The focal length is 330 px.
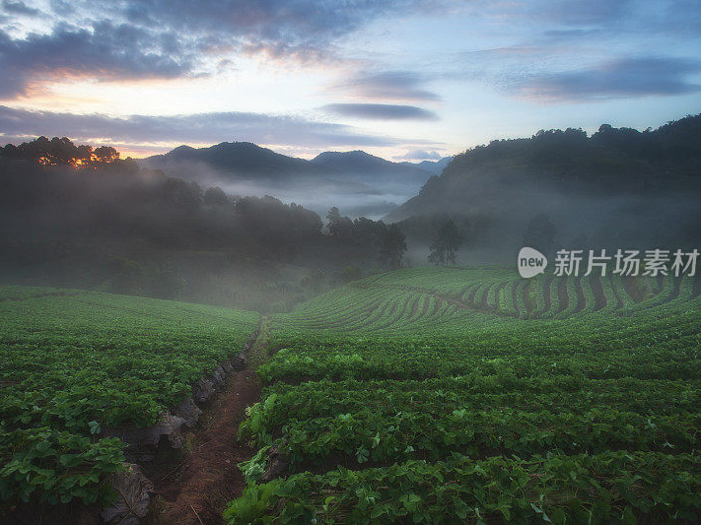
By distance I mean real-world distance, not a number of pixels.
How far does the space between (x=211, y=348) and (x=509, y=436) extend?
1392 centimetres

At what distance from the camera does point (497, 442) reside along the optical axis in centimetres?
631

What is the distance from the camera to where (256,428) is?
781cm

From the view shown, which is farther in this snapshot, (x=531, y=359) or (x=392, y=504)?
(x=531, y=359)

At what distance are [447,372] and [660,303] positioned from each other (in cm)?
3871

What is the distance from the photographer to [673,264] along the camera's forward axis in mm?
48740

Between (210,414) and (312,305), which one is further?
(312,305)

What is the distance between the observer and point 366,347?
685 inches

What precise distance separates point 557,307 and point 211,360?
139 ft

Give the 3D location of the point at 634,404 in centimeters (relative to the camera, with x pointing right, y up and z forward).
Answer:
(696, -350, 837)

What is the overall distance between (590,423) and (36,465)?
9.66 metres

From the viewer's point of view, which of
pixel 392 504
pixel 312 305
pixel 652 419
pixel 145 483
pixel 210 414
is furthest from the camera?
pixel 312 305

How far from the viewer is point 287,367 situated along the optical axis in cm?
1173

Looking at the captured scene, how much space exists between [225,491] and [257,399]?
20.1 feet

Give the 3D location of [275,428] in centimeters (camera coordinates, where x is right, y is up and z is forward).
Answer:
(-175, -387, 764)

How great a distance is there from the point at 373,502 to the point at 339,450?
2.04 metres

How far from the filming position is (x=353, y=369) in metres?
12.2

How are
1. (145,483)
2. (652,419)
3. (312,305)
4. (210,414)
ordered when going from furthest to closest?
1. (312,305)
2. (210,414)
3. (652,419)
4. (145,483)

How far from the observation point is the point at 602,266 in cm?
5360

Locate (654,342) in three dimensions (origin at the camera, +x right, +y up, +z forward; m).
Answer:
(16.48, -4.38, 18.56)

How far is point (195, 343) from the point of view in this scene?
17.1 m

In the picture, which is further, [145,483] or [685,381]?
[685,381]

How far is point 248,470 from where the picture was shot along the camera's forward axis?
6475 millimetres
